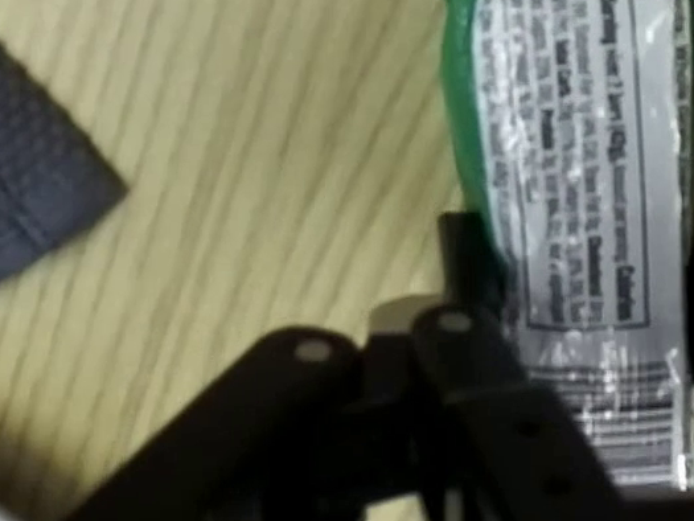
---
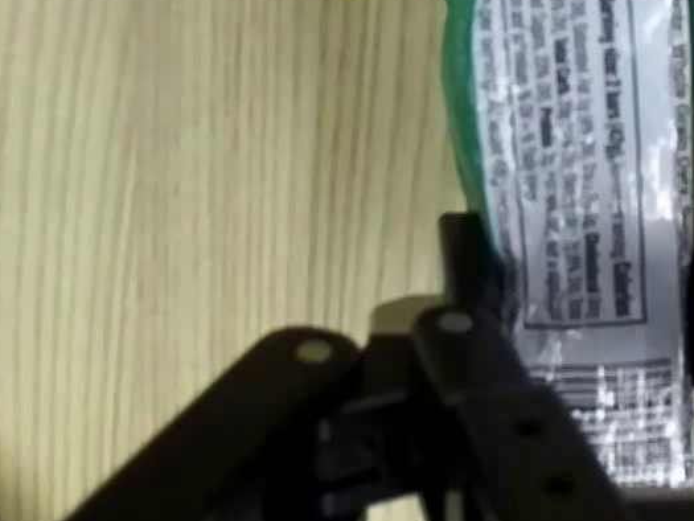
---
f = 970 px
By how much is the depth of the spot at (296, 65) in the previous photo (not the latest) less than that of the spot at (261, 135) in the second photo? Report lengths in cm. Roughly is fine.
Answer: 6 cm
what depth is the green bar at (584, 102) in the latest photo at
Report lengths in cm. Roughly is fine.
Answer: 14 cm
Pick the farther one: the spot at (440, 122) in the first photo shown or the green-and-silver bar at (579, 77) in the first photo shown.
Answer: The spot at (440, 122) in the first photo shown
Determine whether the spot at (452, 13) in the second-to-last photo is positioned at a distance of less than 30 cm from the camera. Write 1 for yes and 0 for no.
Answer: 1
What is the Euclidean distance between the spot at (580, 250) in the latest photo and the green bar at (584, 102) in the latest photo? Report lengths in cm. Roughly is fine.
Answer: 2 cm
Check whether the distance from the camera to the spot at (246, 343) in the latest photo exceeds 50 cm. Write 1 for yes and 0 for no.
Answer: 0
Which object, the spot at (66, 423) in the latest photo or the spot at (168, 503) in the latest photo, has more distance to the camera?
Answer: The spot at (66, 423) in the latest photo
